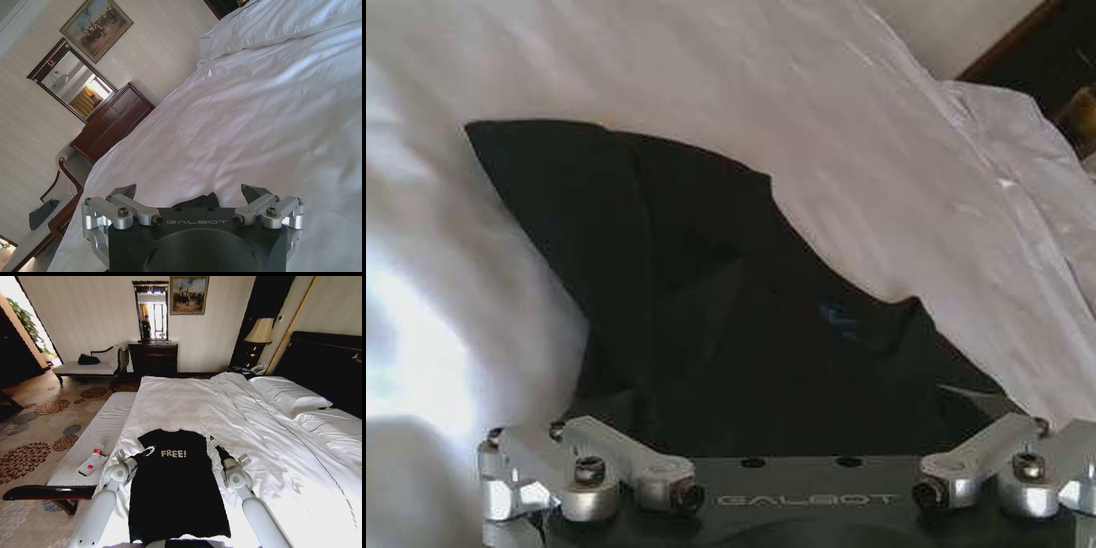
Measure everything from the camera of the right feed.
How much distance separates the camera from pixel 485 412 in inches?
8.86

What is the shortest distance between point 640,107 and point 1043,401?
48.3 centimetres

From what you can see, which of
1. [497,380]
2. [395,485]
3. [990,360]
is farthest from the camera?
[990,360]

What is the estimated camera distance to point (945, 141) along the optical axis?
1.014m

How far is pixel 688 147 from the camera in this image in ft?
1.293

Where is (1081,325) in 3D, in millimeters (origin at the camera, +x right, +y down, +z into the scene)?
(509, 74, 935)

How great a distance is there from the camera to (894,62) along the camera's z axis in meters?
1.151

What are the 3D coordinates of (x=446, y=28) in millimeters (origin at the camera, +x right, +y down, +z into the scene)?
(-142, -123, 328)

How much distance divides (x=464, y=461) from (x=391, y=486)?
0.023 metres

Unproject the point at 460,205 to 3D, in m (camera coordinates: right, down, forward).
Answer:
(-0.109, -0.027, 0.268)

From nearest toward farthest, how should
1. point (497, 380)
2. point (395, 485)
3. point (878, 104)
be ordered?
point (395, 485), point (497, 380), point (878, 104)

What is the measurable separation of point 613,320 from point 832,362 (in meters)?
0.161

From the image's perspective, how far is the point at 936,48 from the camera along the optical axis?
11.335 feet

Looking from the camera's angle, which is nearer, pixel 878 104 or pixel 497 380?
pixel 497 380

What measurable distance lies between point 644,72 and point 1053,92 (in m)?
3.420

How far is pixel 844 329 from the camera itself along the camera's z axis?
1.415ft

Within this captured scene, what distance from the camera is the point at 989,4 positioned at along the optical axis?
329.5cm

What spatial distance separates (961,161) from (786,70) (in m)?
0.444

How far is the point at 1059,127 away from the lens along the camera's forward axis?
2.406 metres

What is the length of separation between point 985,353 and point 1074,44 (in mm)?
3338

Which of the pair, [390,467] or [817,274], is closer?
[390,467]

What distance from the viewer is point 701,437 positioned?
0.951ft

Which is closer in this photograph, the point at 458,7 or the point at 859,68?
the point at 458,7
